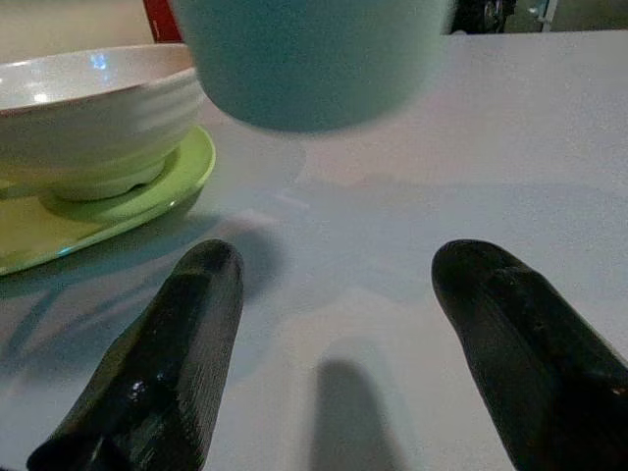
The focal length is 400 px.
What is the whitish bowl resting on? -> A green plate
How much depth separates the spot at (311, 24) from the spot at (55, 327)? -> About 67 millimeters.
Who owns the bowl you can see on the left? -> I can't tell who owns the bowl from this photo.
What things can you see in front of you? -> A bowl, a green plate, a teal cup-like object, a white tabletop and two black gripper fingers
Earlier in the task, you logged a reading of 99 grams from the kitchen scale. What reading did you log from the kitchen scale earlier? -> I logged a reading of 99 grams.
